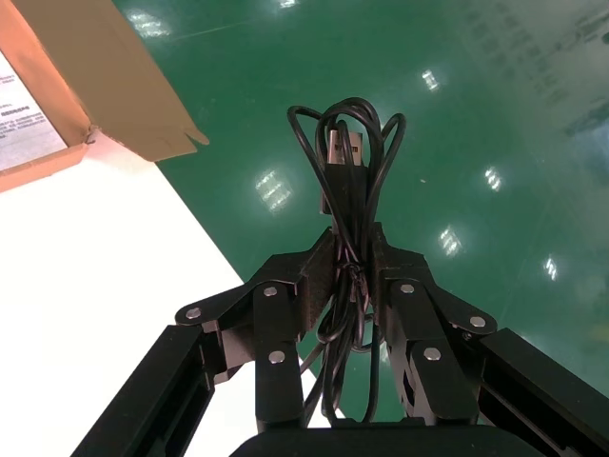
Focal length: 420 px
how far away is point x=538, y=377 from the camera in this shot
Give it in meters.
approx. 0.079 meters
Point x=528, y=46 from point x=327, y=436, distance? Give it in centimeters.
approx. 182.7 centimeters
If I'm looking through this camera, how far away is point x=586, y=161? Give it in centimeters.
approx. 153.6 centimeters
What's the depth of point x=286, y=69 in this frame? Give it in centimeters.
approx. 72.4 centimeters
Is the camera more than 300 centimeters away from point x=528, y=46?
nope
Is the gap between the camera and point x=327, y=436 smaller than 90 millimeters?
yep
